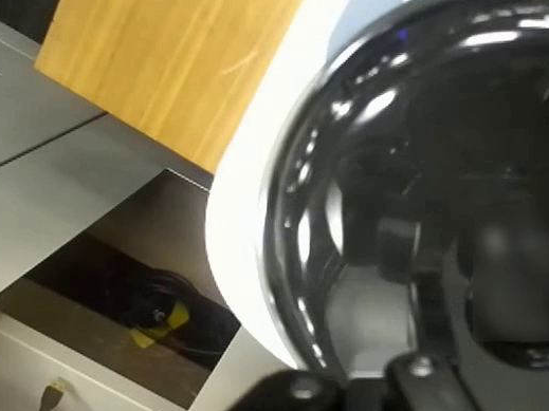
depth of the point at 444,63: 168 mm
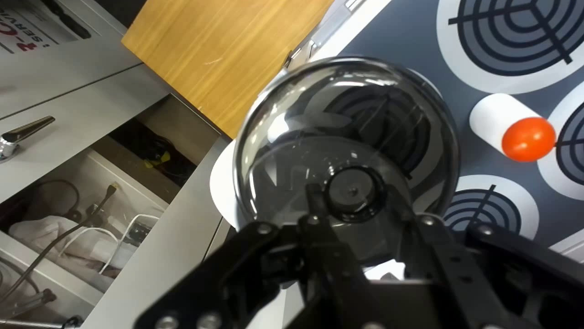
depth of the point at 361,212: 164 mm
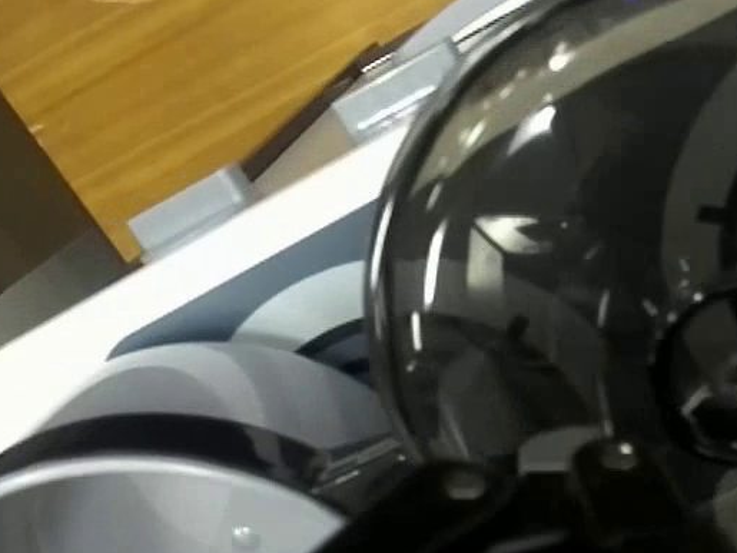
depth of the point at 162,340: 251 mm
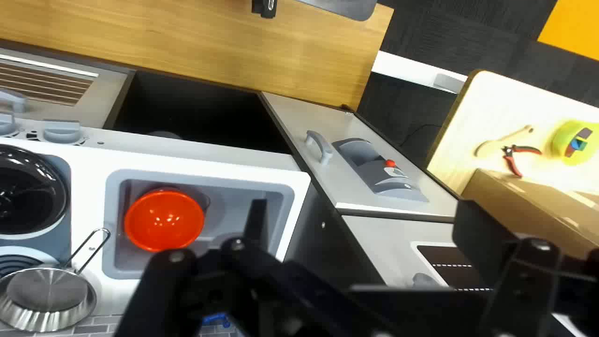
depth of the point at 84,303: 479 mm
